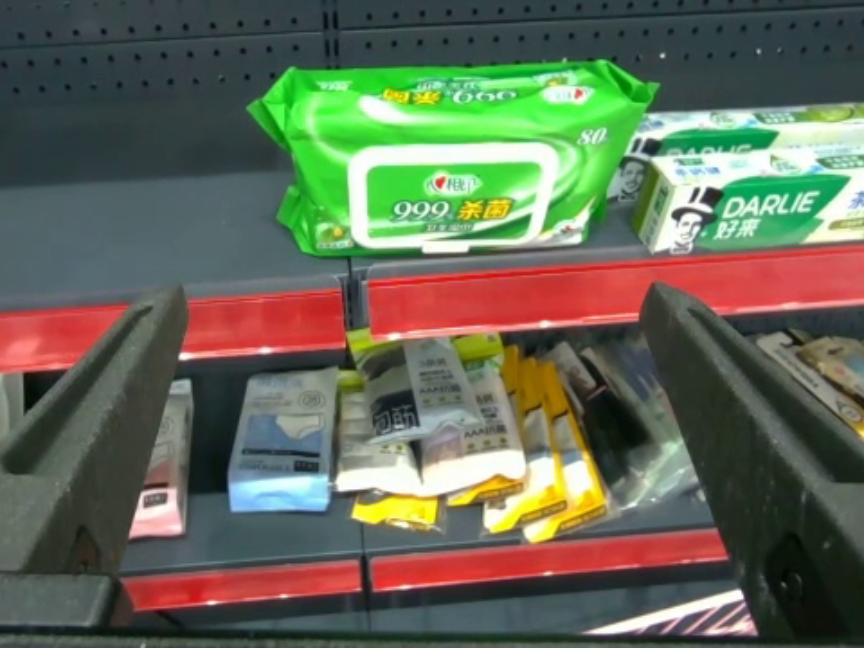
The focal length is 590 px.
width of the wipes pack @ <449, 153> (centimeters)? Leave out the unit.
9.4

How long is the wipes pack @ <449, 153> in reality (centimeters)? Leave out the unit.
15.4

